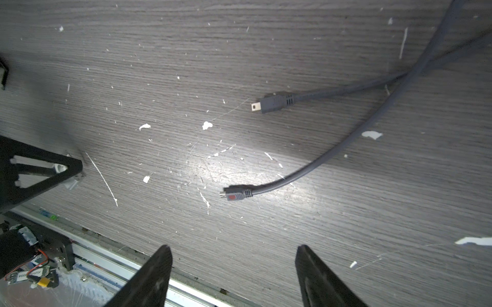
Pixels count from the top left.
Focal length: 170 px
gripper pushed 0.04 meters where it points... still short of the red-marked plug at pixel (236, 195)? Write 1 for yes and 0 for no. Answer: 1
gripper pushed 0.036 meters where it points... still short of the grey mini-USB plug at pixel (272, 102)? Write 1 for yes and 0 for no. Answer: 1
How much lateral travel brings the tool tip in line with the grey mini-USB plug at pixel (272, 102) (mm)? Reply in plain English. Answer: The left/right displacement of the grey mini-USB plug at pixel (272, 102) relative to the tool tip is 27 millimeters right.
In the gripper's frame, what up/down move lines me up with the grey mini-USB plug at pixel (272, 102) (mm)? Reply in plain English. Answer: The up/down move of the end effector in its own frame that lines it up with the grey mini-USB plug at pixel (272, 102) is 61 millimeters up.
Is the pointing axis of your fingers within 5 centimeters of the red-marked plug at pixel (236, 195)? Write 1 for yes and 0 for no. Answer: 1
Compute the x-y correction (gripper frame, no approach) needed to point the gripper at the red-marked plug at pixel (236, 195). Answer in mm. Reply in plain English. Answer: To center the red-marked plug at pixel (236, 195) on the tool axis, the gripper moves 2 millimeters left and 22 millimeters down.
